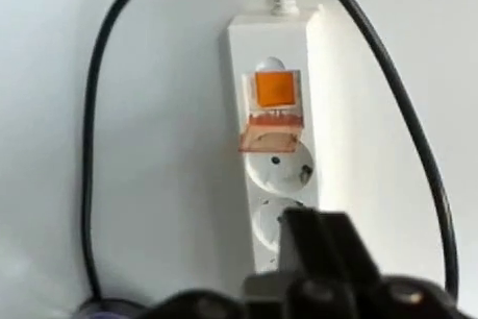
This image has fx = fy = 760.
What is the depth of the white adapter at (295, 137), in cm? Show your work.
True size ≈ 5.6 cm
Opposite edges: (240, 144), (333, 133)
Size in the image = √((333 − 240)² + (144 − 133)²) = 94 px
Depth = focal length × true size / size in the image = 760 × 5.6 / 94 = 45.3 cm
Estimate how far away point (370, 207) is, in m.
0.486
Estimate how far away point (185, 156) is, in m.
0.514
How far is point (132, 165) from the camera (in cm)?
53.1
